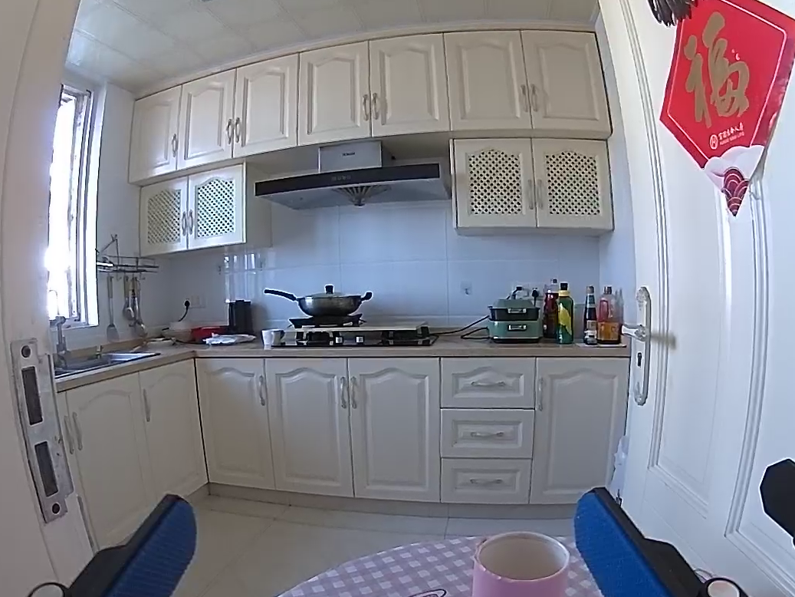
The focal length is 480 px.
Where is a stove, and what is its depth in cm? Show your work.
Position in the image: (346, 333)
Edges: (286, 332), (429, 330)
Size in pixels = sqrt((429 - 286)**2 + (332 - 330)**2) = 143 px
True size ~ 68.7 cm
Depth = focal length * true size / size in pixels = 480 * 68.7 / 143 = 230.6 cm
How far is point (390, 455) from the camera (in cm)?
206.9
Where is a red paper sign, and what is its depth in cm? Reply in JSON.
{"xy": [734, 59], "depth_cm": 43.7}
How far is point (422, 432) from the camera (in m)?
2.02
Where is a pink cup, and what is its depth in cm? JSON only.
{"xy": [525, 596], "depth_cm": 31.7}
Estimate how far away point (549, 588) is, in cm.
31.8
